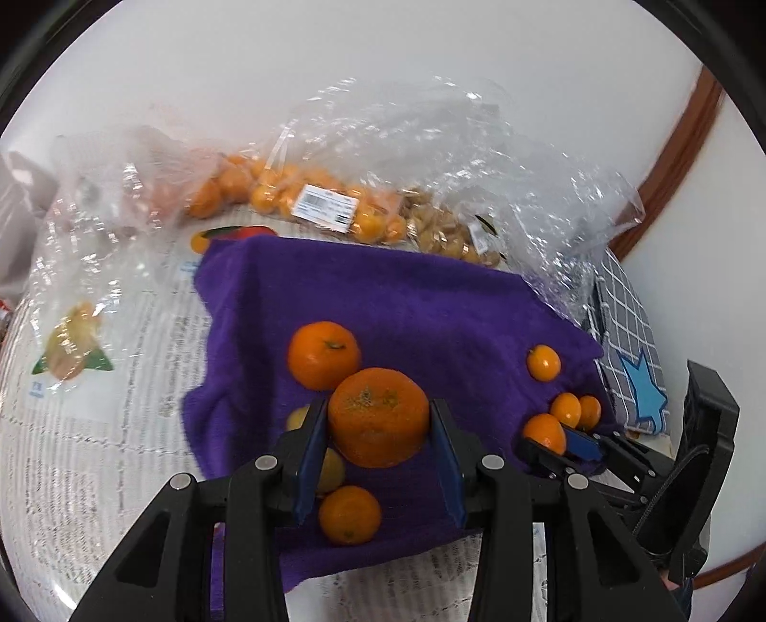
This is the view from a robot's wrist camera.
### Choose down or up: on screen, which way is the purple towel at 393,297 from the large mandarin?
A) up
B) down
A

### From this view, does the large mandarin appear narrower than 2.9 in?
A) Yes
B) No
A

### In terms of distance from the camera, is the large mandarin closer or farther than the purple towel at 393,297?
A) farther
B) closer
B

